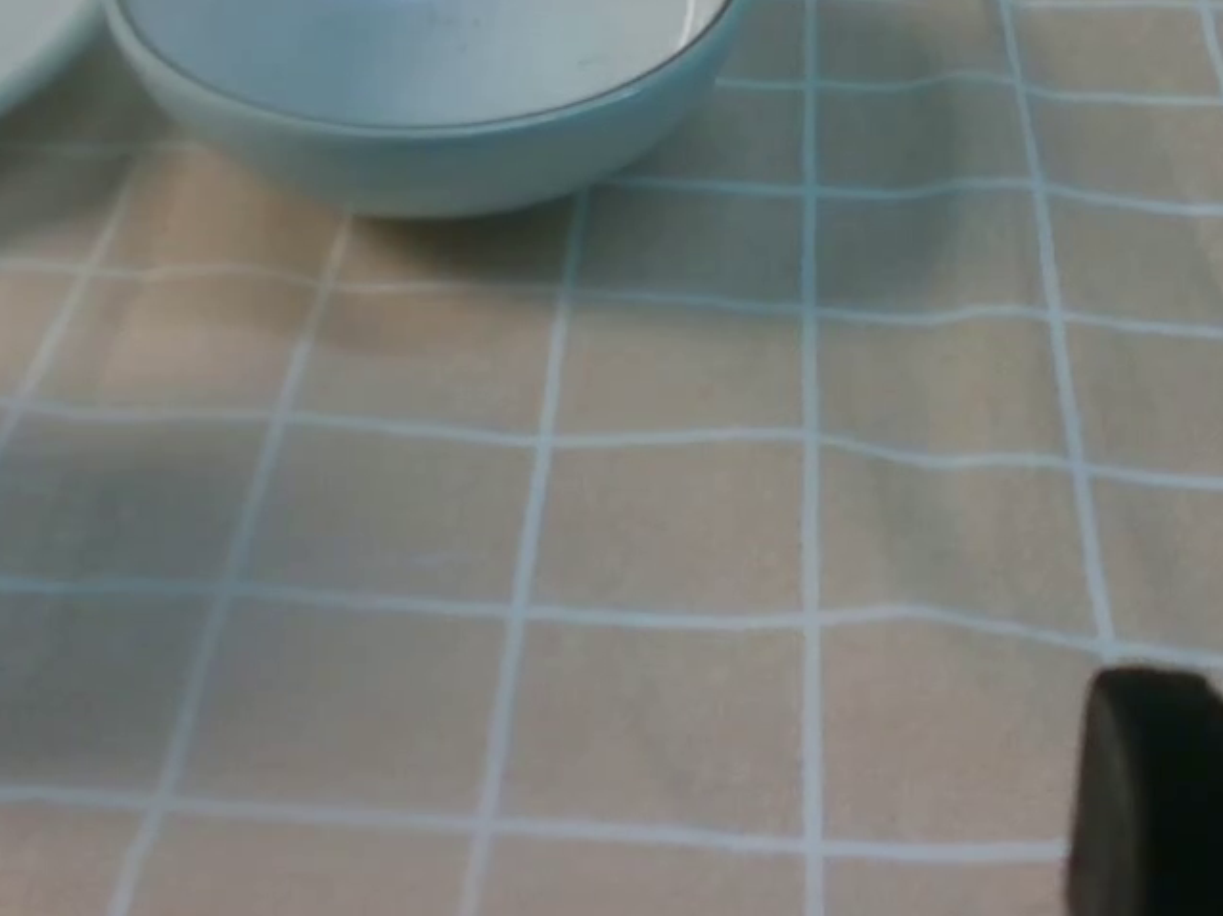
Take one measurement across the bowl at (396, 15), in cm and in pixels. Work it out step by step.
Physical span ≈ 12.1 cm
Edges: (112, 15), (740, 15)
Apparent span = 740 − 112 = 628 px
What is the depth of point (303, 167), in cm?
32.0
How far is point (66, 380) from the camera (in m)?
0.321
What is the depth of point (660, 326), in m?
0.335
